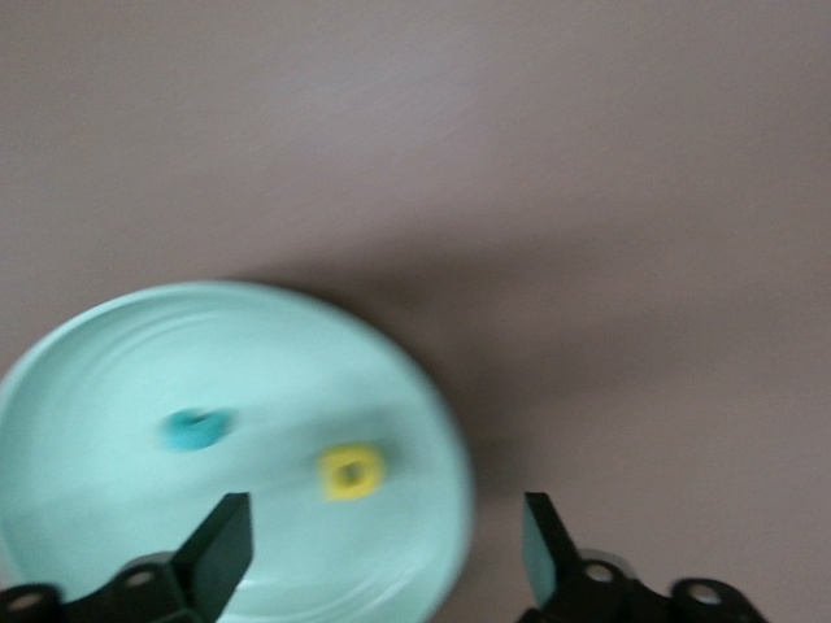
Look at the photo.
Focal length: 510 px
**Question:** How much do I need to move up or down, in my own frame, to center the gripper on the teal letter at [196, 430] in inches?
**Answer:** up 0.3 inches

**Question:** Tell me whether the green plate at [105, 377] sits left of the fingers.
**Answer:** yes

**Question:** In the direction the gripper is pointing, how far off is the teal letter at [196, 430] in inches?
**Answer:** approx. 2.1 inches

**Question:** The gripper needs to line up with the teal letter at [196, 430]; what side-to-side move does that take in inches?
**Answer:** left 3.4 inches

